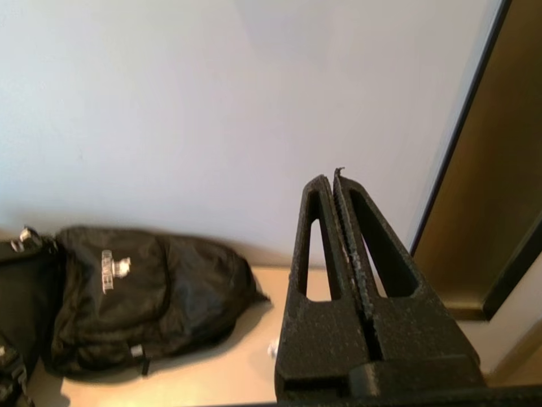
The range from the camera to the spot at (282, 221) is 80.2 centimeters.
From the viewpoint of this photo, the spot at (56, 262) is 78.7 centimeters away.
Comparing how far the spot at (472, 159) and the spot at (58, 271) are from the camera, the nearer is the spot at (472, 159).
